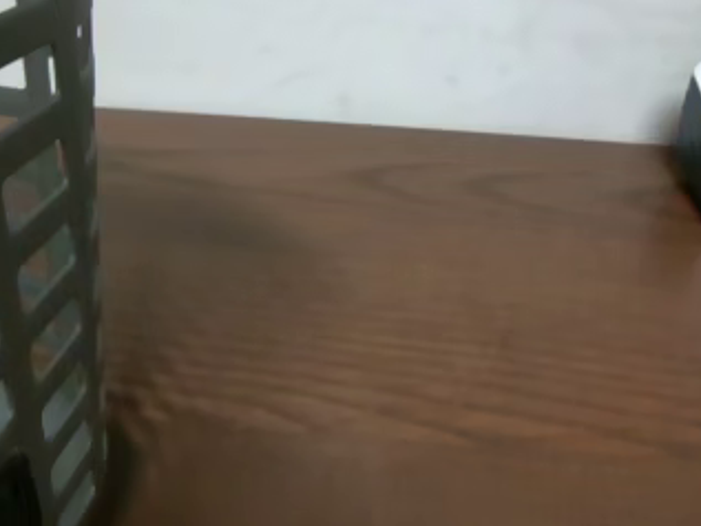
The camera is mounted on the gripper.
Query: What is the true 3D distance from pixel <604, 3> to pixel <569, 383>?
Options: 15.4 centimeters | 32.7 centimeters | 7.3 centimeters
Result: 32.7 centimeters
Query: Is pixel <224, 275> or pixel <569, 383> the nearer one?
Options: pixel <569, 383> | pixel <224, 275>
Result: pixel <569, 383>
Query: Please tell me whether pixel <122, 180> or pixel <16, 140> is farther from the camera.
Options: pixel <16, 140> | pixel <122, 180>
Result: pixel <122, 180>
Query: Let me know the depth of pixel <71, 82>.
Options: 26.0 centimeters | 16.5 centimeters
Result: 16.5 centimeters
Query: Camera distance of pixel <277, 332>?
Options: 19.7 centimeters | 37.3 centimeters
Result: 37.3 centimeters
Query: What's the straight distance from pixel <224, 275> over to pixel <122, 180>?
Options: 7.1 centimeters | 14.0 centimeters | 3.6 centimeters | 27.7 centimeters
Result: 14.0 centimeters
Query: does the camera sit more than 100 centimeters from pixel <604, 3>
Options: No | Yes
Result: No
